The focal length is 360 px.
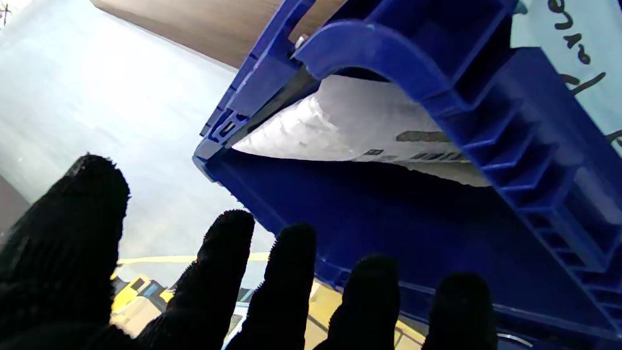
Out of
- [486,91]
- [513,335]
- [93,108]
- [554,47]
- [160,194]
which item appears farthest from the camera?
[93,108]

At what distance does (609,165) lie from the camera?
12.3 centimetres

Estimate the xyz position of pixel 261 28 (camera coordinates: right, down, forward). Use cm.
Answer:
(-5.0, -14.7, 35.9)

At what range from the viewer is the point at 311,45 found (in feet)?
0.366

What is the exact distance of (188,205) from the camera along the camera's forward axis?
432mm

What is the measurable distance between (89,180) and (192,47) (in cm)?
46.4

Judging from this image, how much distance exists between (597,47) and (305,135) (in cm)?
11.7

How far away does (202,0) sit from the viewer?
39.1 centimetres

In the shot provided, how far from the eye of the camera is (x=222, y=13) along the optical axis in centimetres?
38.4

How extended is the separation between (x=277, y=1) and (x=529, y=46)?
254mm

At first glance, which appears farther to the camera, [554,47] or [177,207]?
[177,207]

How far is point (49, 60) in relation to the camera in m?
0.573

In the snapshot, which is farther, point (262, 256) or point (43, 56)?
point (43, 56)

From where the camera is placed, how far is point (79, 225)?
0.212 feet

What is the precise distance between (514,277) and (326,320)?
18.5cm

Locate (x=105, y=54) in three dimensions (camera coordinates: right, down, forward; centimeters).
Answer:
(-34.3, -20.1, 56.1)

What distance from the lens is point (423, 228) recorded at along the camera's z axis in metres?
0.293
